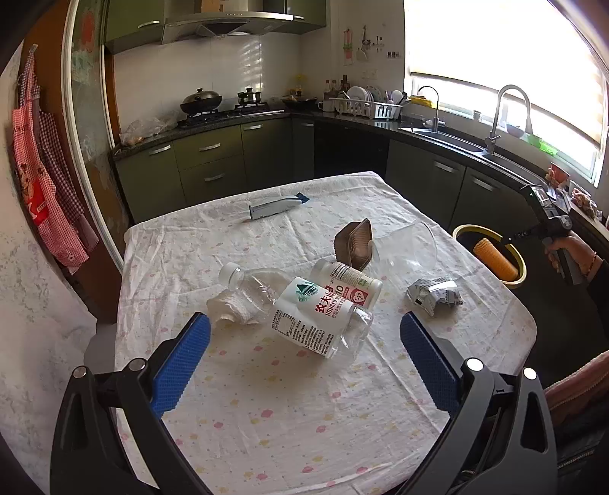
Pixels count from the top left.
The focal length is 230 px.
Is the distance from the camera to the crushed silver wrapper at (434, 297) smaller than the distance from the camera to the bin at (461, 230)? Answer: Yes
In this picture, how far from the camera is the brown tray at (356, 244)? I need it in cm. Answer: 31.2 cm
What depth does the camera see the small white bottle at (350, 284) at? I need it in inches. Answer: 10.1 in
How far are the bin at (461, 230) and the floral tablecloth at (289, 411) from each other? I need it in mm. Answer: 569 mm
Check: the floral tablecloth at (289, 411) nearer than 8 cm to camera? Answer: No
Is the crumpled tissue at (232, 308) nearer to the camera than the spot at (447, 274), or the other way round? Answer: The crumpled tissue at (232, 308)
